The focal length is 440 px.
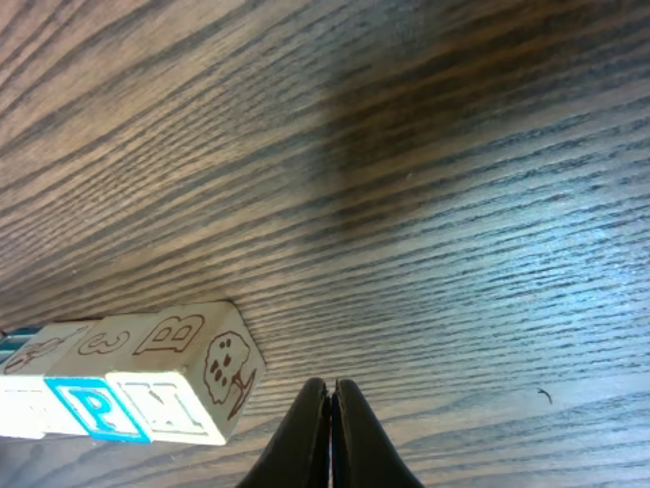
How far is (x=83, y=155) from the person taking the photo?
0.125 m

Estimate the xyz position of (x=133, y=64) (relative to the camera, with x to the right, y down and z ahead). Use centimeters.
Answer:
(-4.6, -4.3, 10.5)

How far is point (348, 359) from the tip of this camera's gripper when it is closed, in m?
0.042

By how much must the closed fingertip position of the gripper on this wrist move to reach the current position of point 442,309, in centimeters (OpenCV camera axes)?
(3.1, -1.7, 2.1)

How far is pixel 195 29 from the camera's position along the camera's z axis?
9.6 cm

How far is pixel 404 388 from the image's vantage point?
0.137 meters

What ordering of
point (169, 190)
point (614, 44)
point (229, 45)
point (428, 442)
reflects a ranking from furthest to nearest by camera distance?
point (428, 442) > point (169, 190) > point (229, 45) > point (614, 44)

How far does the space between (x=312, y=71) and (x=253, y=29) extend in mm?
15

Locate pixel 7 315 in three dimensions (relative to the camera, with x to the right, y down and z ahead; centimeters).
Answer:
(-13.3, 3.0, 18.4)

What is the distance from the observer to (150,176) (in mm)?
121

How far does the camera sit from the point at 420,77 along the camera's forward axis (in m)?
0.087

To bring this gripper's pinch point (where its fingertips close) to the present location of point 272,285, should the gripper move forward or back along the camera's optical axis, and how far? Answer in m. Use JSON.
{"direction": "forward", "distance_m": 0.035}

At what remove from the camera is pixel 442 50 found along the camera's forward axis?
0.275 ft

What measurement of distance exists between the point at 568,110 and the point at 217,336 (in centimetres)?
10.4

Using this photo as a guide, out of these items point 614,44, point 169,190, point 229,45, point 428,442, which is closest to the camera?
point 614,44

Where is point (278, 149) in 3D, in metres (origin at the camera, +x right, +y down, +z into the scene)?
(-0.011, -0.023, 0.105)

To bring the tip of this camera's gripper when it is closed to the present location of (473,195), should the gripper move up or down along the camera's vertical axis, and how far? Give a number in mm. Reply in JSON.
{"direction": "up", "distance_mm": 45}

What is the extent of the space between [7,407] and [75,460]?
0.114 meters

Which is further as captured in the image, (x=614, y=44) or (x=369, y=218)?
(x=369, y=218)

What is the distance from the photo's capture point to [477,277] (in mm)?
108

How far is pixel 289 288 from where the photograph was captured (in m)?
0.128

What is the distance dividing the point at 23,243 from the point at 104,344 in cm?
4.9

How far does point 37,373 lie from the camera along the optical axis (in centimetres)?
14.1

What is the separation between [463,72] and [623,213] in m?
0.044

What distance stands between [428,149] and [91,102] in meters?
0.087

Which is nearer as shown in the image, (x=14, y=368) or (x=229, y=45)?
(x=229, y=45)

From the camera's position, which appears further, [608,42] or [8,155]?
[8,155]
